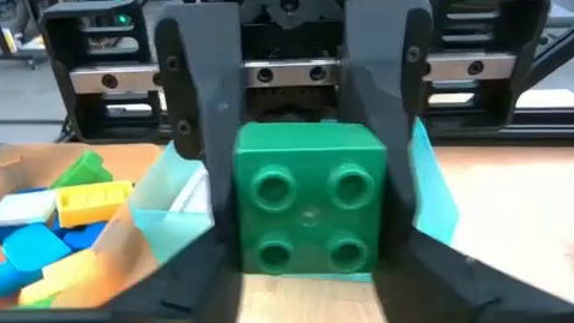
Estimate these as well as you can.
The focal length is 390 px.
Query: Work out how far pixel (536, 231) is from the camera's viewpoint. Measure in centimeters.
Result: Estimated at 35.1 cm.
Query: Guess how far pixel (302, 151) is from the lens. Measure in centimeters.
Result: Close to 8.0 cm.
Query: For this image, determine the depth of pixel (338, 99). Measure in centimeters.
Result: It's roughly 14.0 cm from the lens.
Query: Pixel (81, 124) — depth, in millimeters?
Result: I'd estimate 153 mm.
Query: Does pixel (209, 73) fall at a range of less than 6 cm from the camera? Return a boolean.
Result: false
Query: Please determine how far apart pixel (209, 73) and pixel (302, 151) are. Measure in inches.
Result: They're about 2.0 in apart.
